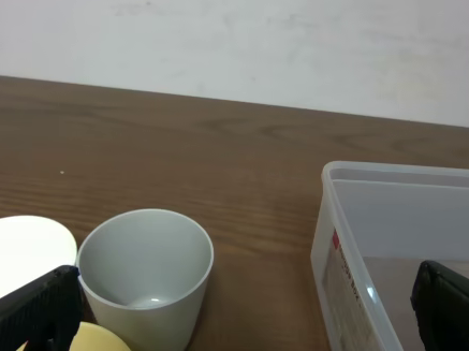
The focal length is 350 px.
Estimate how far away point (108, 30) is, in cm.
54.2
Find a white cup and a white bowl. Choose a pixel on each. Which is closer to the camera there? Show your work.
White cup: at (146, 253), depth ≈ 24.7 cm
White bowl: at (10, 249), depth ≈ 21.8 cm
Depths: 21.8 < 24.7
Closer to the camera: white bowl
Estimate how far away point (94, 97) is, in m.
0.558
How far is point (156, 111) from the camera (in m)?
0.539
